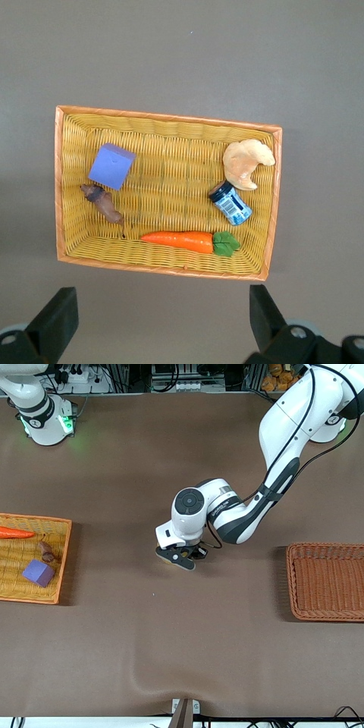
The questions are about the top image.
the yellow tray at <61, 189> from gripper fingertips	41.0 centimetres.
